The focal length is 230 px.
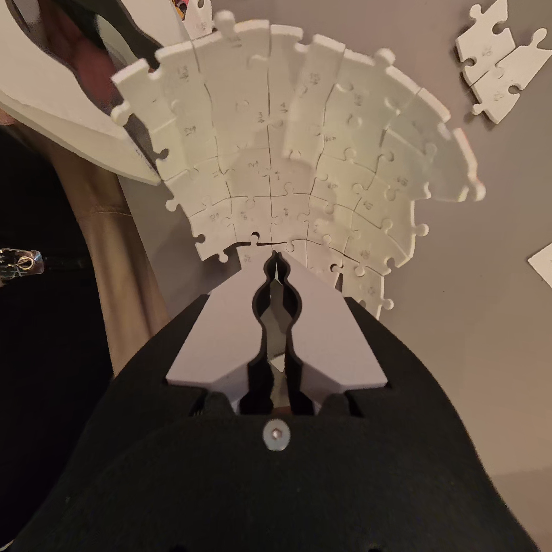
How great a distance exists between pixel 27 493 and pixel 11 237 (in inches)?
6.26

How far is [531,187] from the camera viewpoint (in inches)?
5.02

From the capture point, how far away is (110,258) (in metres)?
0.186

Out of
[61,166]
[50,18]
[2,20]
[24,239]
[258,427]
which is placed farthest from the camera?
[61,166]

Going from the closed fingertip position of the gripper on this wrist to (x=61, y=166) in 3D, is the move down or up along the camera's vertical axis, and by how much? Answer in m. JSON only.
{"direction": "up", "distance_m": 0.075}

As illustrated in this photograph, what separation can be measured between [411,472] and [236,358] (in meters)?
0.048

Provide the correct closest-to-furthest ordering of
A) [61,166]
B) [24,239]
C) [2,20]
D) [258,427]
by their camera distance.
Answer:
[258,427], [2,20], [24,239], [61,166]

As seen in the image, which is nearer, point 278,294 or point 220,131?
point 220,131

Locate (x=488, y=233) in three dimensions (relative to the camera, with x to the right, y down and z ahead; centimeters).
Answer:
(12.2, -2.5, 13.2)

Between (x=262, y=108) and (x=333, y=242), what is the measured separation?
7.6cm

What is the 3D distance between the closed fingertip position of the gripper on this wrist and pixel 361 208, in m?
0.059

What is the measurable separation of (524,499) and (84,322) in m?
0.304

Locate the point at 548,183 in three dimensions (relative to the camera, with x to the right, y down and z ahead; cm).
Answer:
(14.8, -5.0, 12.6)

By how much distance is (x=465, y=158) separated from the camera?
72mm

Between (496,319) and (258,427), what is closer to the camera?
(258,427)

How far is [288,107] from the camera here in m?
0.095

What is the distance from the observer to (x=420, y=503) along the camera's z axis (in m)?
0.041

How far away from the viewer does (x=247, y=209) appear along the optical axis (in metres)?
0.136

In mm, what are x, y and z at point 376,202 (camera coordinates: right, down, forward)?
(47, -35, 109)

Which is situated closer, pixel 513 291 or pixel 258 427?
pixel 258 427

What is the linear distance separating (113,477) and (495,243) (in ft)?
0.616

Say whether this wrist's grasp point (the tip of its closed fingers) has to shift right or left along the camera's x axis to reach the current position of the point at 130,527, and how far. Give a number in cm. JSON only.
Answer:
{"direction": "left", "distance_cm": 2.4}

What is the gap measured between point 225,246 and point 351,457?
122mm

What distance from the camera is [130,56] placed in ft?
0.383

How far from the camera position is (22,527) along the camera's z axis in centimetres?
14.4

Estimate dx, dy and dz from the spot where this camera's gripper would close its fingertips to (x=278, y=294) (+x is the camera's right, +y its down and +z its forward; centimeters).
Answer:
(0.1, 2.7, 0.5)

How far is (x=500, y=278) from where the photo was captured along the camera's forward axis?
0.433ft
